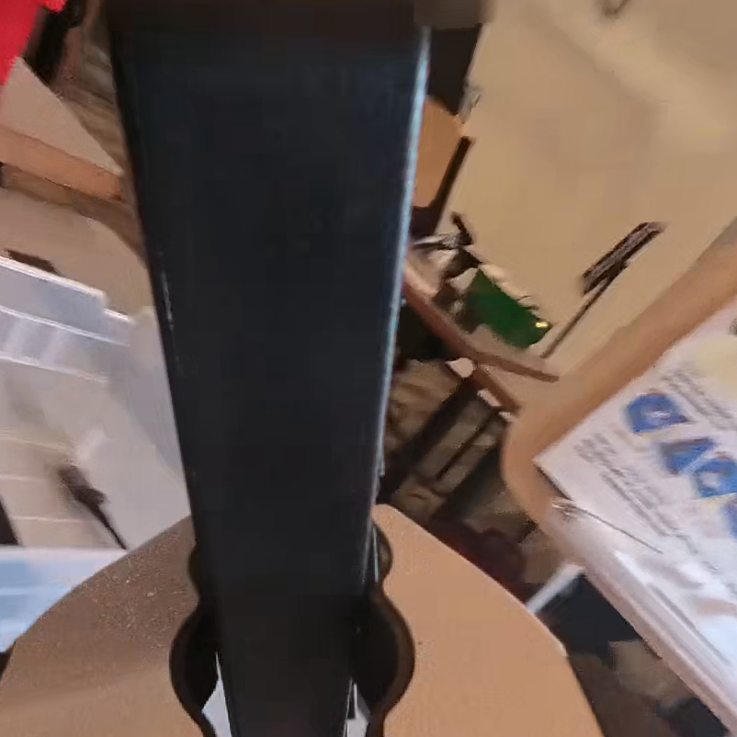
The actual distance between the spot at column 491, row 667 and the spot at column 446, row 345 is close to 195 cm.
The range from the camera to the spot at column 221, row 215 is 7 cm.
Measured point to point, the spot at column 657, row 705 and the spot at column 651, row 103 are 334 cm apart.
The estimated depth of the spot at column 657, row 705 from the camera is 267 cm.
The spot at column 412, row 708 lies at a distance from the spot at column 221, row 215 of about 6 cm.
